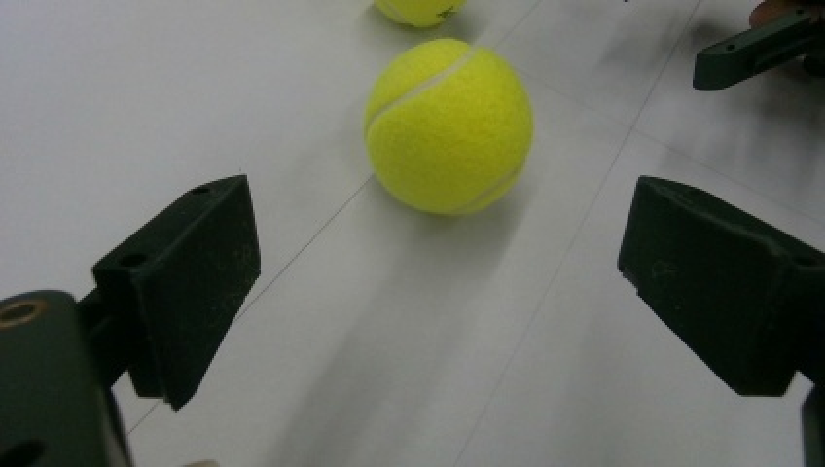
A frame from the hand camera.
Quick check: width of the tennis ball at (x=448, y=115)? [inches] Approximately 2.4in
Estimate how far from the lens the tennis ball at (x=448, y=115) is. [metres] Approximately 0.141m
